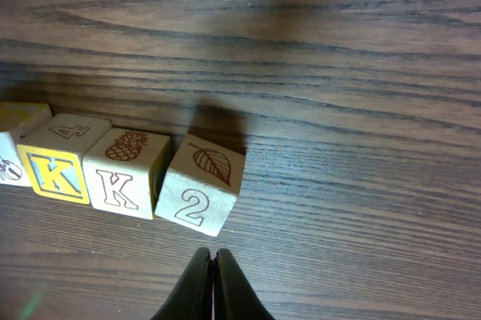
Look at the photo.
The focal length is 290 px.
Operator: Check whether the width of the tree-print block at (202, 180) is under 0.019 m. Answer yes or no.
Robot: no
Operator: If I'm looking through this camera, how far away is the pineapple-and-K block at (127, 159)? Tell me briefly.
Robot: The depth is 0.122 m.
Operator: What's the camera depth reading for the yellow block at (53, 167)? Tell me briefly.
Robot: I'd say 0.127 m.
